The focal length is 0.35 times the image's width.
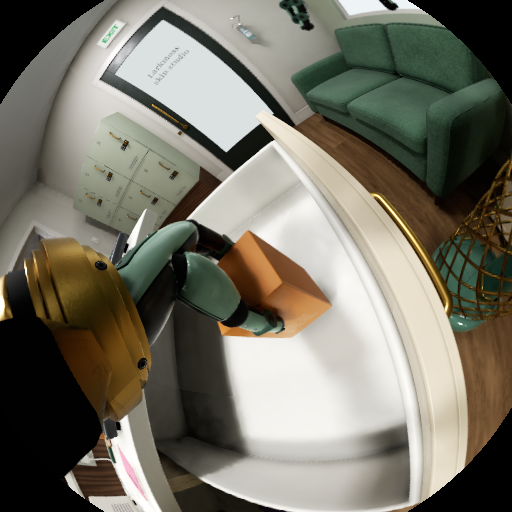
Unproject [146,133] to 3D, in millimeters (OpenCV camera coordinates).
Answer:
(-1103, -1234, 1269)

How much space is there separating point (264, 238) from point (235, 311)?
0.237 meters

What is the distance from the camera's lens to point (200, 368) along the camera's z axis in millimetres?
306

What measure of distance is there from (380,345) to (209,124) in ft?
6.932

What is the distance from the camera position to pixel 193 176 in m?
1.605

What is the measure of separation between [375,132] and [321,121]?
981mm

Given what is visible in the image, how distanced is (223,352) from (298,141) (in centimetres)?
32.5

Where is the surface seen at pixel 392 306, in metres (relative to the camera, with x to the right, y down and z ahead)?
(0.072, 0.027, 0.073)

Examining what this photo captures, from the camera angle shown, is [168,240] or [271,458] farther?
[271,458]

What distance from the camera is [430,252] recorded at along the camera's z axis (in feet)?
1.924

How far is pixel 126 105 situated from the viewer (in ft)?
3.284

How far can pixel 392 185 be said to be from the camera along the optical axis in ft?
2.661

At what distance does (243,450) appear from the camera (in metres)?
0.175

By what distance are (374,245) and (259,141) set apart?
7.063 ft

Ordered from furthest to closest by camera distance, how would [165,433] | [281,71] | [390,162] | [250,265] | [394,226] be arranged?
[281,71], [390,162], [165,433], [250,265], [394,226]

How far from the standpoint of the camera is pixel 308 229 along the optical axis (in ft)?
0.868

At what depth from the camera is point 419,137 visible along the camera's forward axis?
1.295ft

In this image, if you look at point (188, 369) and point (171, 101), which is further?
point (171, 101)

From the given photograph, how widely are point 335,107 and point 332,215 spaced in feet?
4.259

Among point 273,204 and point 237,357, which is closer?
point 237,357

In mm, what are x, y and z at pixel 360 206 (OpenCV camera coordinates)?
(53, -25, 77)

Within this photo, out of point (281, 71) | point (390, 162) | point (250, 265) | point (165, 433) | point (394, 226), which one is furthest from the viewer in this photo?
point (281, 71)

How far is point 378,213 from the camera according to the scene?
0.230 ft
